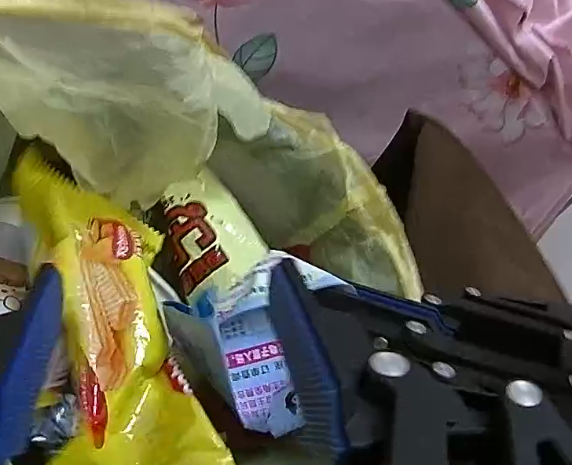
Estimate depth: point (398, 35). In millimeters, please. A rough figure will do.
438
Estimate depth: point (56, 312). In millimeters, please. A rough figure will do.
108
What's the depth of point (326, 385) in this frame? In millimeters, please. A rough figure will do.
85
From point (326, 385), how far is point (398, 35)? In millimeters, please. A rough figure will do.
427
distance from camera to point (167, 177)? In millimeters, please. A rough figure will do.
193
distance from camera to point (423, 278)? In millimeters, please. A rough figure will do.
279
Looking at this photo, what's the depth of point (335, 269)? In millimeters, please. A rough figure will do.
246
From the camera, how far is point (265, 335)? In millimeters, please. A rough figure will do.
168
